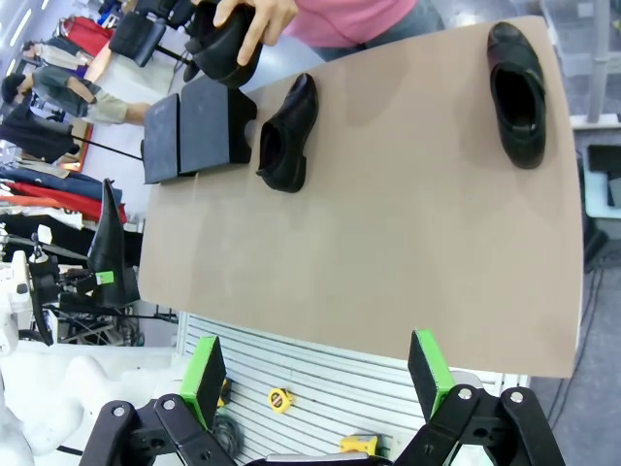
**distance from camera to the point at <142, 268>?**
about 43.3 in

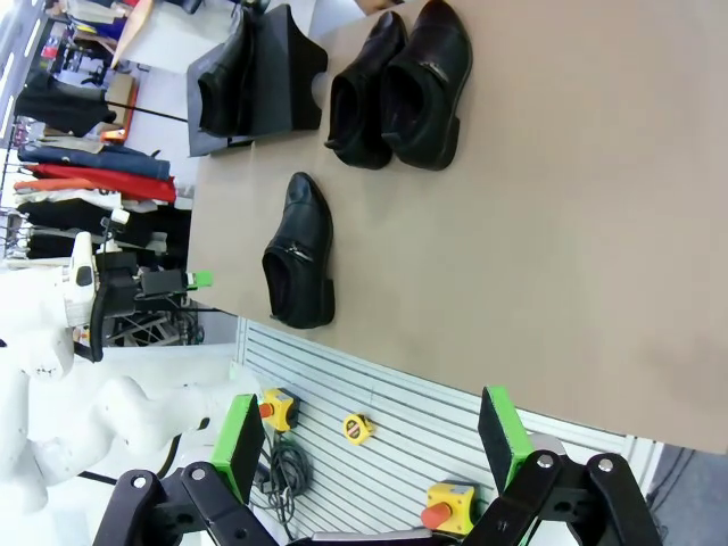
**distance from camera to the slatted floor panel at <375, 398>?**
about 31.2 in

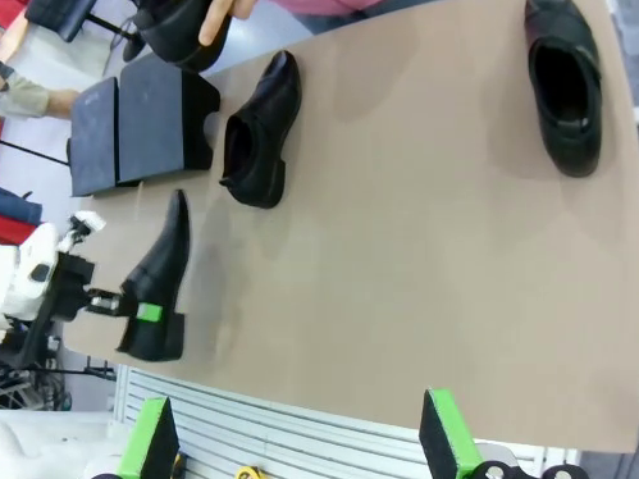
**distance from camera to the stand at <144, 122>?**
about 33.3 in

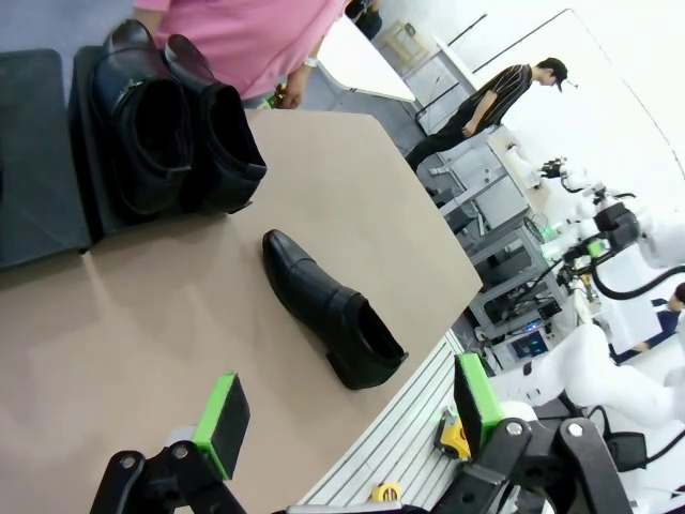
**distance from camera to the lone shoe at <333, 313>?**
about 20.2 in

